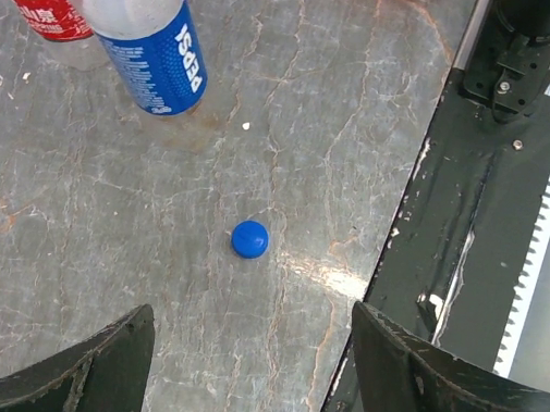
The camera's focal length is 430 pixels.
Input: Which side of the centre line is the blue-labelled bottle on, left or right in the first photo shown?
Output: left
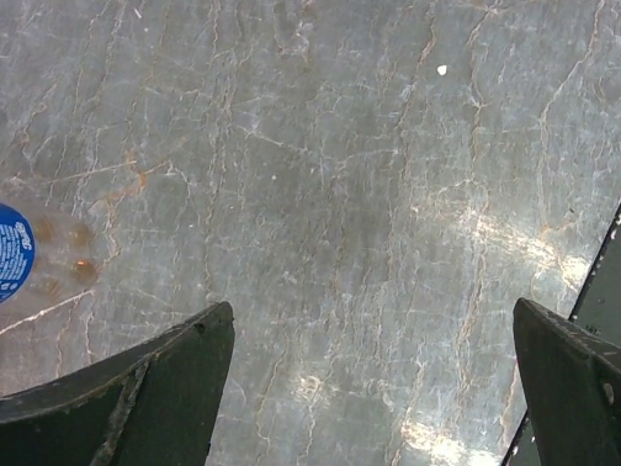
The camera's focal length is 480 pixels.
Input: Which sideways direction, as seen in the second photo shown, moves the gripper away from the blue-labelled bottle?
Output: right
